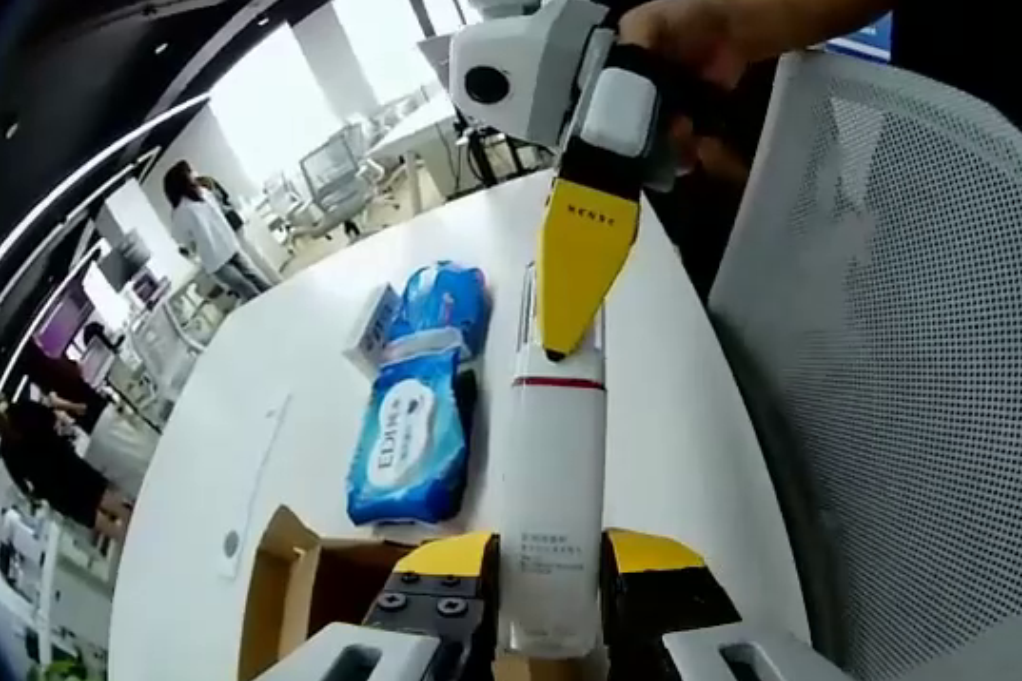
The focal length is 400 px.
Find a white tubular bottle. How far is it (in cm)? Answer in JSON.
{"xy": [556, 446], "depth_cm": 11.1}
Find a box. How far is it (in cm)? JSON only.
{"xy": [311, 583], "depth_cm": 20.1}
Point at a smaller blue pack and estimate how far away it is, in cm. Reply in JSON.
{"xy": [412, 453], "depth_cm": 31.5}
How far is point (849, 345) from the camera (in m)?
0.204
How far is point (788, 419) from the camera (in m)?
0.277
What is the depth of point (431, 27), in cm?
70.4
